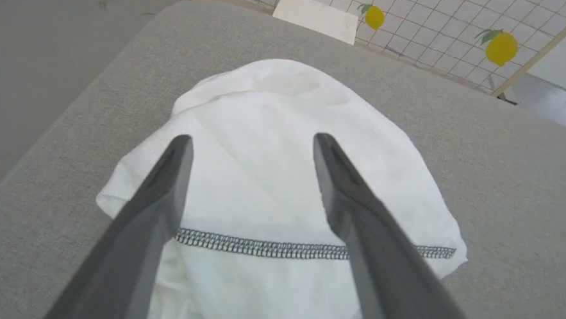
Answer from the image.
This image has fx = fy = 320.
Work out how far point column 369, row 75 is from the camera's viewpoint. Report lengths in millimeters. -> Seen from the camera, point column 369, row 75 lies at a depth of 397 mm.
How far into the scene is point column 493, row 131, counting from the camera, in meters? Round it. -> From the viewpoint of this photo, point column 493, row 131 is 0.40 m away.
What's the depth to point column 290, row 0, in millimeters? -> Point column 290, row 0 sits 852 mm from the camera.
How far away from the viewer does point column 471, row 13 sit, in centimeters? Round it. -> Point column 471, row 13 is at a depth of 82 cm.
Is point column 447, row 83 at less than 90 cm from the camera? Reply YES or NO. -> YES
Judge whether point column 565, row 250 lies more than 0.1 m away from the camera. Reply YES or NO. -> YES
